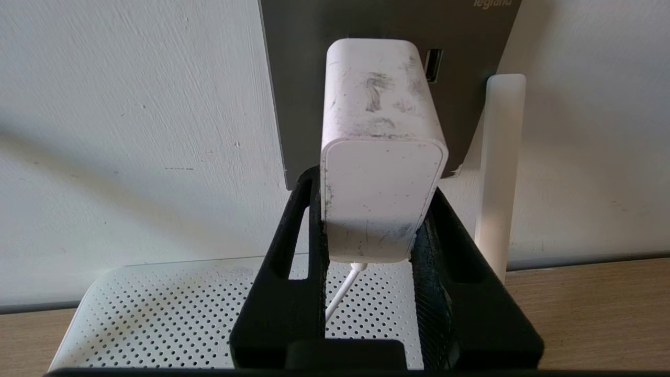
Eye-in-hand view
Q1. Measure the straight-line distance from point (23,284) to the router at (157,309). Measure in centimeters. Digits only.
A1. 11.7

Q2. Nearer to camera: the wall socket at (387,21), or the router at (157,309)?
A2. wall socket

Q3. Tell me if point (363,294) is nearer to the camera than 30 cm. Answer yes or no.
A3. Yes

Q4. How far does the camera sit from point (263,167)? Measure in centimeters. Digits only.
A4. 17.6

Q5. does point (650,189) sit closer to the lens than point (524,140) does
Answer yes or no.
A5. No

Q6. how far is the wall socket at (387,21) from point (363,294) in real life
Measure in centimeters. Digits only.
A6. 15.3

Q7. Does point (200,19) or point (200,257) sit farther from the camera?
A7. point (200,257)

